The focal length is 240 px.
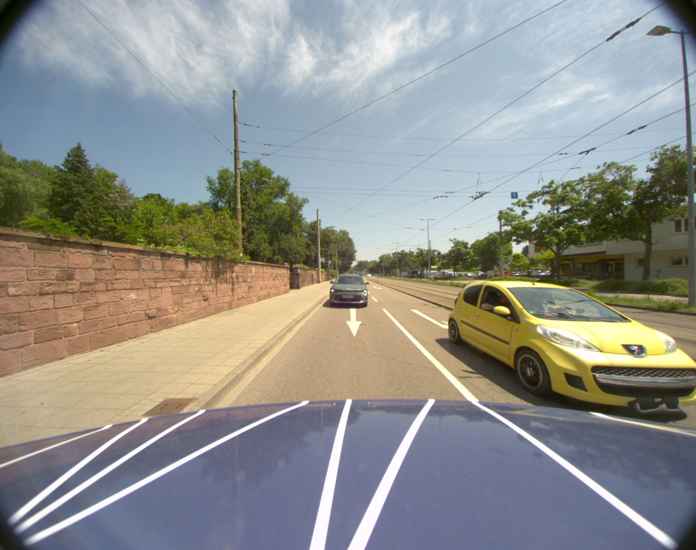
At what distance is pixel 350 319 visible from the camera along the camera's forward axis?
911 centimetres

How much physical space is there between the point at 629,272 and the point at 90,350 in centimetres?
4214

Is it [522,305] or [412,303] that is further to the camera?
[412,303]

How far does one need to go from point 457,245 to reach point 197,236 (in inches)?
2153

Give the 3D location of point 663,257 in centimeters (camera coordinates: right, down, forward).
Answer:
(3084, -199, 2397)

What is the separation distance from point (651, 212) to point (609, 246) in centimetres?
1100

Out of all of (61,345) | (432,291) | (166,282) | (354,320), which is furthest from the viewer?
(432,291)

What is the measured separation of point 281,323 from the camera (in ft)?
24.9

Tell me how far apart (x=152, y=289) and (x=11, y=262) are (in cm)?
236

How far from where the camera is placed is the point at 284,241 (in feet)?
129

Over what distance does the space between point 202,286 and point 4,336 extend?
4.35m

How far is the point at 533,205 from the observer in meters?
27.2

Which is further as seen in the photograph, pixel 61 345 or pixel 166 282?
pixel 166 282

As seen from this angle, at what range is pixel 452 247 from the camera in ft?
183

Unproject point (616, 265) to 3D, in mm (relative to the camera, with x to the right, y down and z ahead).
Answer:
(31430, -1403, 28766)

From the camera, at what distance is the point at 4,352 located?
10.7ft

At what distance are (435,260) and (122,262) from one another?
7161 cm

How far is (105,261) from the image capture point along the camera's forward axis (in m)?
4.61

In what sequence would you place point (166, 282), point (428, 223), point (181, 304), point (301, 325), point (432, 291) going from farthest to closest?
point (428, 223), point (432, 291), point (301, 325), point (181, 304), point (166, 282)

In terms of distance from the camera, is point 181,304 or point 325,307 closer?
point 181,304

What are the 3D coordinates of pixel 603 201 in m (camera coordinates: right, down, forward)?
(20.02, -6.03, 19.24)

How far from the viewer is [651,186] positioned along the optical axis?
18534 millimetres

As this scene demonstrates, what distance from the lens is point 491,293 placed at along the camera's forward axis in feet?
14.3
